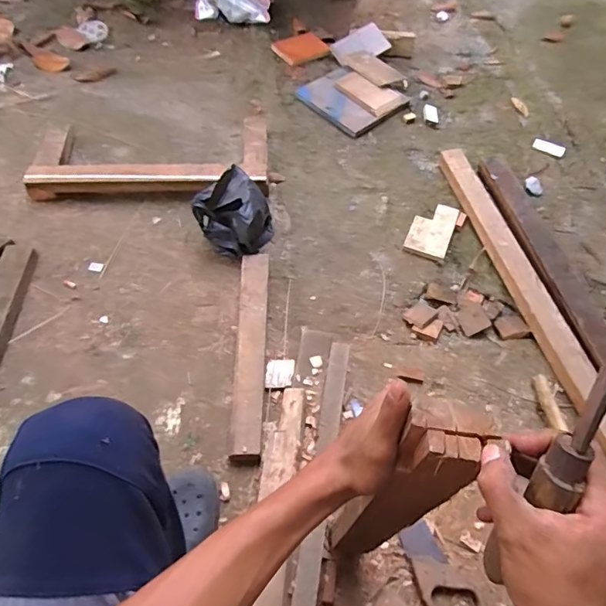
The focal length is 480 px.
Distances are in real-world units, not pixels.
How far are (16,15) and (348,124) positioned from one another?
1.274 metres

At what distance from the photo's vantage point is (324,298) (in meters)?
1.097

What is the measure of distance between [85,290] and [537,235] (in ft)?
3.483

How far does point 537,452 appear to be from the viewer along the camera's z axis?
0.303m

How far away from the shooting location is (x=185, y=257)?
3.786 feet

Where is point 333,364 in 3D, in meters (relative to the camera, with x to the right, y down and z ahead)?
(0.061, 0.121, 0.932)

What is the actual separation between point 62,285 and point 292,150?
68.1 cm

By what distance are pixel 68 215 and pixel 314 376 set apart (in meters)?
0.744

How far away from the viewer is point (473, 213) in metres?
1.189

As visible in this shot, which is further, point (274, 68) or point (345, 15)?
point (345, 15)

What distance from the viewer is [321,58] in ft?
5.225

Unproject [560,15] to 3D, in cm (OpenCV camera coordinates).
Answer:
(94.9, -105.8, 173.4)

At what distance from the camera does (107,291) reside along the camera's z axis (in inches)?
43.24

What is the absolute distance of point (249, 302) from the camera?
3.337ft

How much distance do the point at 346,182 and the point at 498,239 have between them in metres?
0.421

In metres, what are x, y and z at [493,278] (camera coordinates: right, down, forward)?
(0.453, -0.058, 1.114)

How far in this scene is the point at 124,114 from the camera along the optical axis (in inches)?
56.93

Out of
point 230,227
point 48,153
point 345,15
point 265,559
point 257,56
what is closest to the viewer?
point 265,559

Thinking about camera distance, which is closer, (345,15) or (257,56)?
(257,56)

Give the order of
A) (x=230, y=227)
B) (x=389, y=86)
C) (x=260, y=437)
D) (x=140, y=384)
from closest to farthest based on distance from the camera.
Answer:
(x=260, y=437) < (x=140, y=384) < (x=230, y=227) < (x=389, y=86)

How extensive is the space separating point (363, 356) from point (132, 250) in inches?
23.64

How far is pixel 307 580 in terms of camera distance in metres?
0.730
